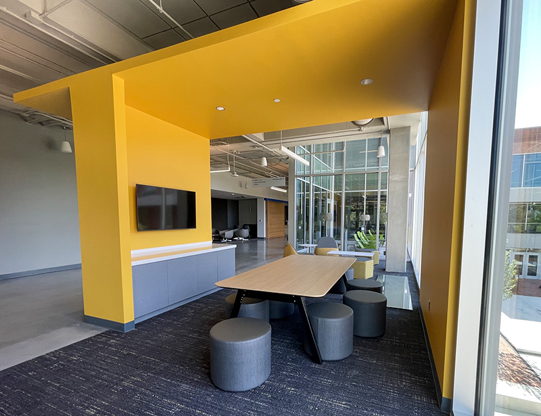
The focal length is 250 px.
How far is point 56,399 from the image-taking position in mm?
1985

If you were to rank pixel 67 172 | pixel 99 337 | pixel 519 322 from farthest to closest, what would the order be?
pixel 67 172 → pixel 99 337 → pixel 519 322

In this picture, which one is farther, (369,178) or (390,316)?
(369,178)

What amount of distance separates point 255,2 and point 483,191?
3264 mm

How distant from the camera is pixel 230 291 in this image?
16.1 feet

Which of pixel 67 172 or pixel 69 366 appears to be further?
pixel 67 172

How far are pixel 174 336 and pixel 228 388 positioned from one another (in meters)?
1.30

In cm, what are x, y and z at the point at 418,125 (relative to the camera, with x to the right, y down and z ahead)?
(389, -216, 645)

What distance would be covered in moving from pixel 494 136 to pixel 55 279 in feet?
26.7

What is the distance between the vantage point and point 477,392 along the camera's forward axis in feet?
5.67

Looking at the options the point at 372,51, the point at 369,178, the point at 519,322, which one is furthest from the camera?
the point at 369,178

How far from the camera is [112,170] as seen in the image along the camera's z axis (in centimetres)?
311

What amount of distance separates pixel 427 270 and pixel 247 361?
2505 millimetres

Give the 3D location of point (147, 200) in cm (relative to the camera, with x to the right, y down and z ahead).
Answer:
(-205, -12, 408)

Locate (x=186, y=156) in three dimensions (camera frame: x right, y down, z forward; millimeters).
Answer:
(-1706, -1050, 5027)

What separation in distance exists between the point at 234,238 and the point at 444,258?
14.3 meters

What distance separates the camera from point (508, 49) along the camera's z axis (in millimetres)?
1538

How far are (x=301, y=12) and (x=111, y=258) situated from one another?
3369 mm

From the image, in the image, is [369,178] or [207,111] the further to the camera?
[369,178]

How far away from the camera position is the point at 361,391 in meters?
2.01

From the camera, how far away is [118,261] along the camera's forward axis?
10.1ft

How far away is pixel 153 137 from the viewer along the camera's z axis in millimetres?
4340

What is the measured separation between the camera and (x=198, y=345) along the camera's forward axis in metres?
2.76
